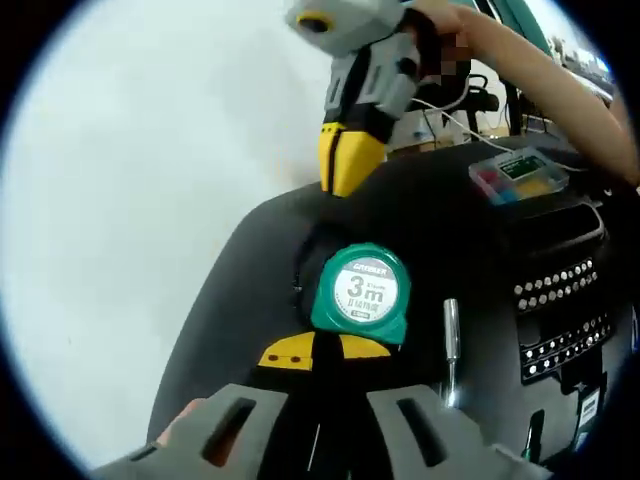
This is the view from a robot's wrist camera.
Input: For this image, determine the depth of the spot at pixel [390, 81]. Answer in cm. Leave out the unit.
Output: 10
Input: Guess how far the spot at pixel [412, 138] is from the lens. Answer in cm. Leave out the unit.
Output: 155
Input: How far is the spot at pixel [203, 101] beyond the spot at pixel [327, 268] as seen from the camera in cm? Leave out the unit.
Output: 20
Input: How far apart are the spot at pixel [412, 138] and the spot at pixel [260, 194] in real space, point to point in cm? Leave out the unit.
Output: 160
